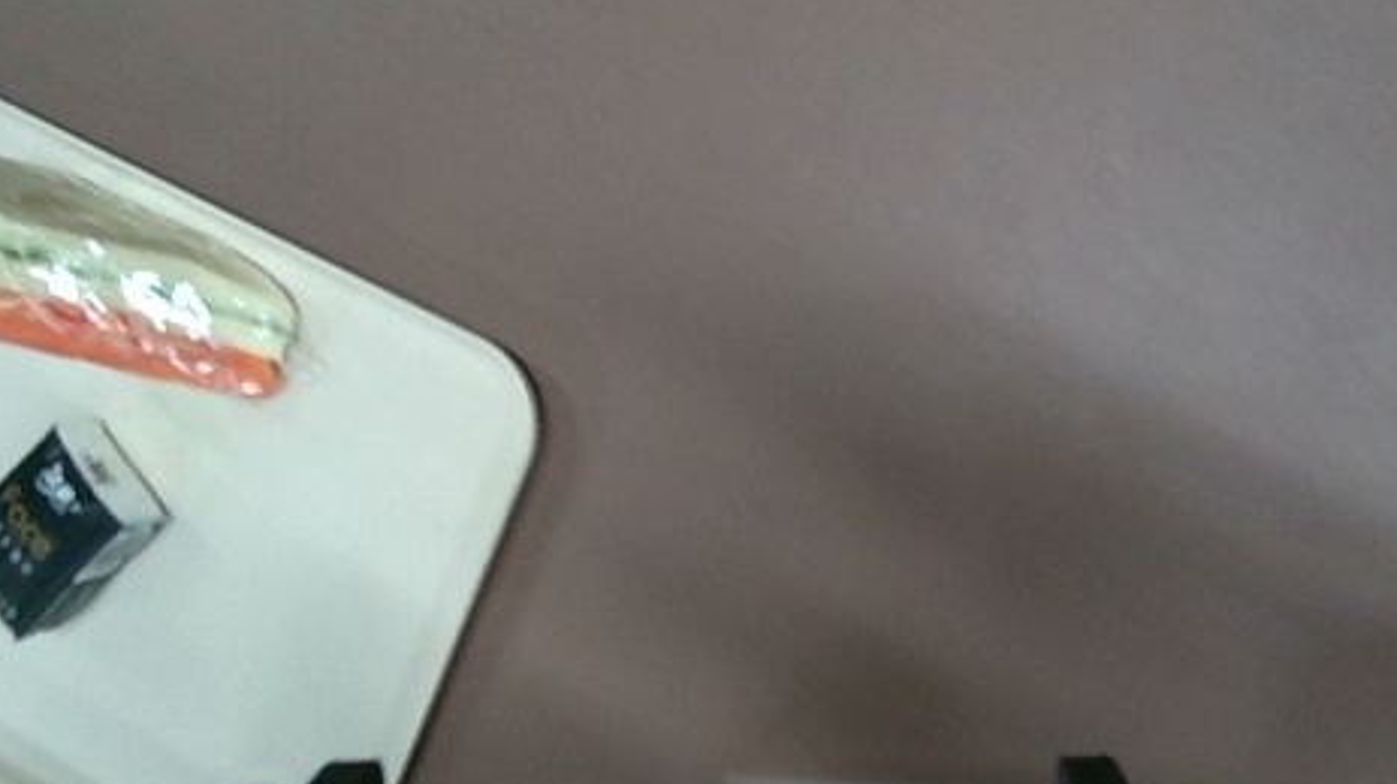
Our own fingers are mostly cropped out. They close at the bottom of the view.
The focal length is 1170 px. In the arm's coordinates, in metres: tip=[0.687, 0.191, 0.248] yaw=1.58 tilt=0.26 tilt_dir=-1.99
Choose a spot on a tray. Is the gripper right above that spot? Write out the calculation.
Tray: pixel (282, 634)
Going straight down, the gripper lands at: (958, 508)
Offset right in the picture: about -0.270 m
Offset up in the picture: about -0.055 m
Picture right, in the arm's axes = (cos(yaw), sin(yaw)) = (cos(1.58), sin(1.58)) = (-0.009, 1.000)
Picture up, in the arm's axes = (-sin(yaw), cos(yaw)) = (-1.000, -0.009)
Move = offset right * picture right + offset up * picture up = -0.270 * (-0.009, 1.000) + (-0.055) * (-1.000, -0.009) = (0.057, -0.270) m
New position = tip + move = (0.687, 0.191) + (0.057, -0.270) = (0.744, -0.079) m
Length of the move = sqrt(0.057^2 + (-0.270)^2) = 0.276 m
Lined up (within 0.02 m)? 0.276 >= 0.02, so no
